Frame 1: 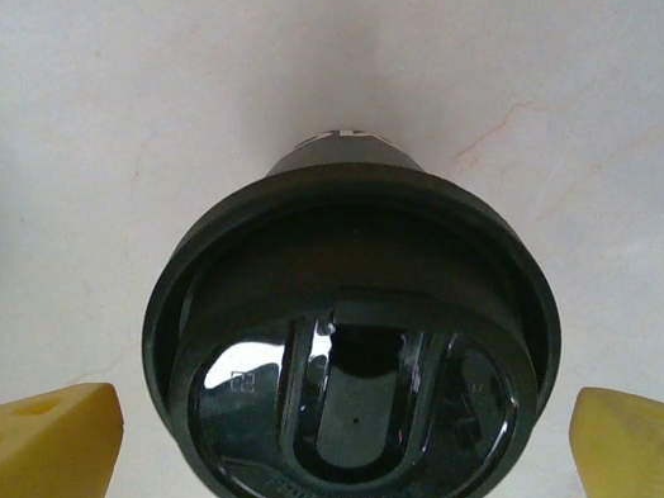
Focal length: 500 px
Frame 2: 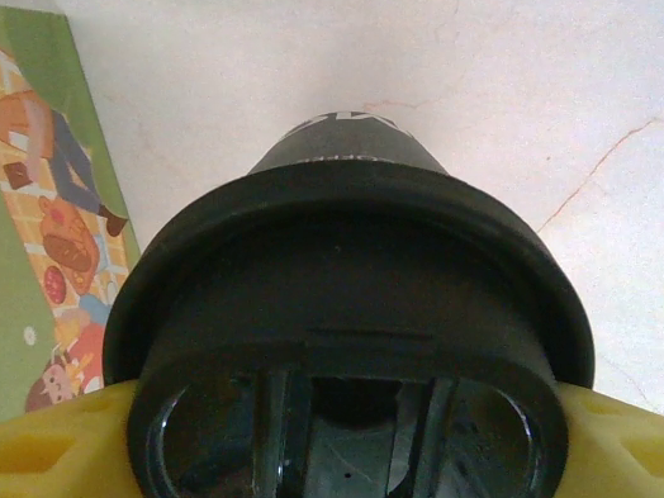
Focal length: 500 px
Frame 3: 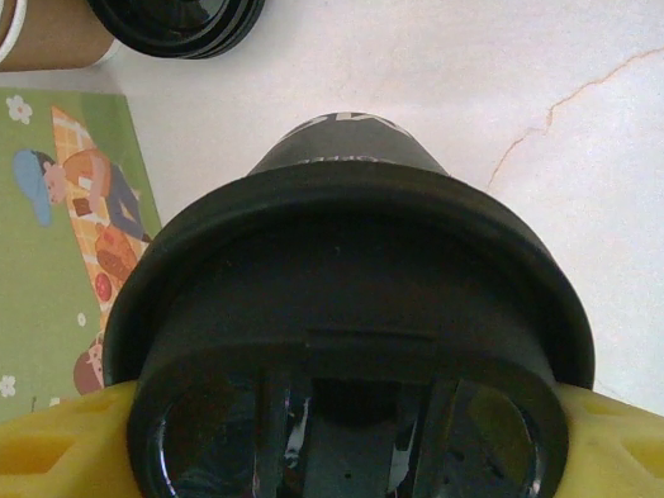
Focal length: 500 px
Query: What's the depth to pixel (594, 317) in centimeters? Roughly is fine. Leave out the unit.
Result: 28
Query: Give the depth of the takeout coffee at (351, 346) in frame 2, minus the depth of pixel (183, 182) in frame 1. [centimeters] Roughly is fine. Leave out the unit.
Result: -14
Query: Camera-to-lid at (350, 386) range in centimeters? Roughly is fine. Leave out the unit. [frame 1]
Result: 9
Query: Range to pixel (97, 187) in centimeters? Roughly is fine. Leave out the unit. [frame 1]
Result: 21
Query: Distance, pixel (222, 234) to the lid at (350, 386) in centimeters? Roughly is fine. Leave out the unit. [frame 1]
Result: 4
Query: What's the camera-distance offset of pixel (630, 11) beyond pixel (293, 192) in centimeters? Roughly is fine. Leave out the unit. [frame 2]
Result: 13
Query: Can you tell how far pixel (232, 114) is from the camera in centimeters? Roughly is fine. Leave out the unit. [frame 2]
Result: 23
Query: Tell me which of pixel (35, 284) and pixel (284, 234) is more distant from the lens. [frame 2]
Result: pixel (35, 284)
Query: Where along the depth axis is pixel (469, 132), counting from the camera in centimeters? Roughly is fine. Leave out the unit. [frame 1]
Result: 19
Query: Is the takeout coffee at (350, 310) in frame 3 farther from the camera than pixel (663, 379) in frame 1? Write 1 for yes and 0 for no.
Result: 0
